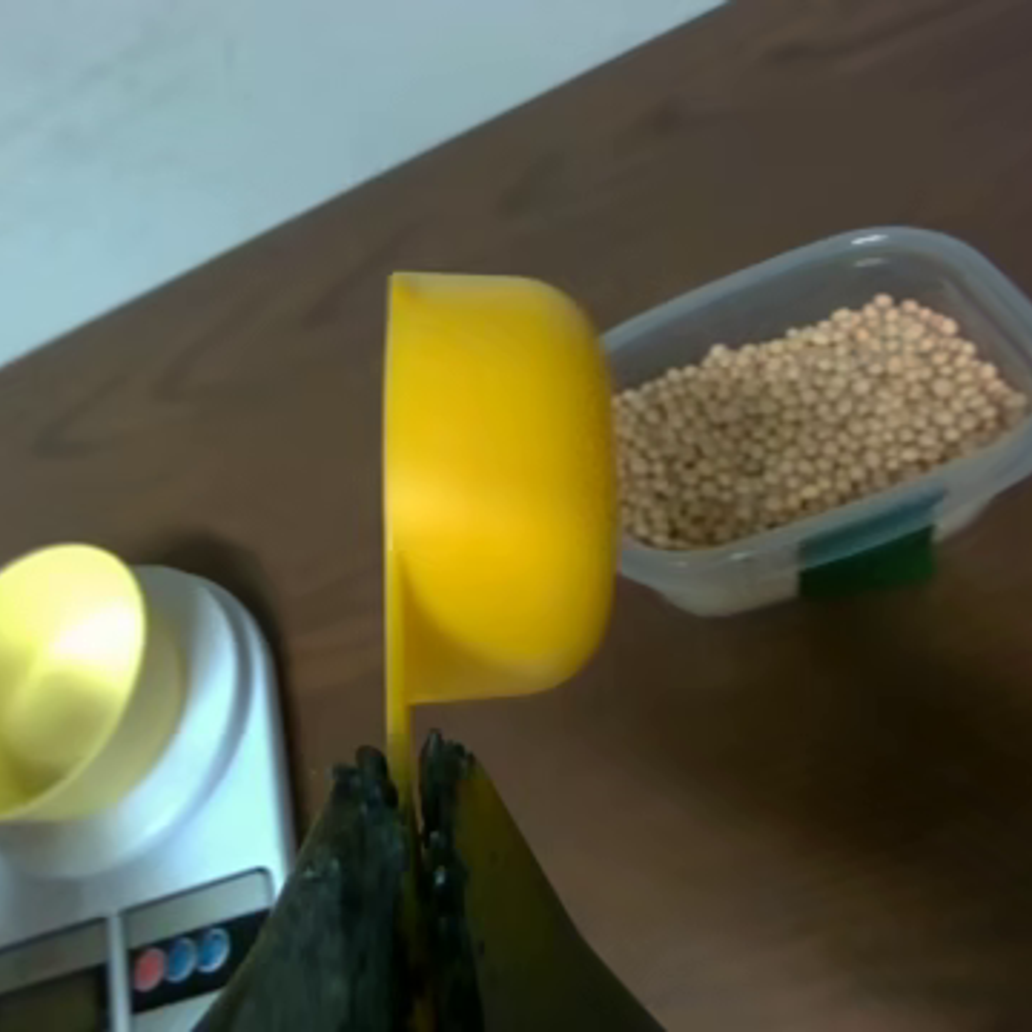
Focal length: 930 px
the yellow scoop located at 497,382 maximum length ... 4.9 centimeters.
closest to lens, the white scale located at 121,898 or the yellow scoop located at 497,382 ... The yellow scoop.
distance between the yellow scoop located at 497,382 and the white scale located at 121,898 ... 33.8 centimeters.
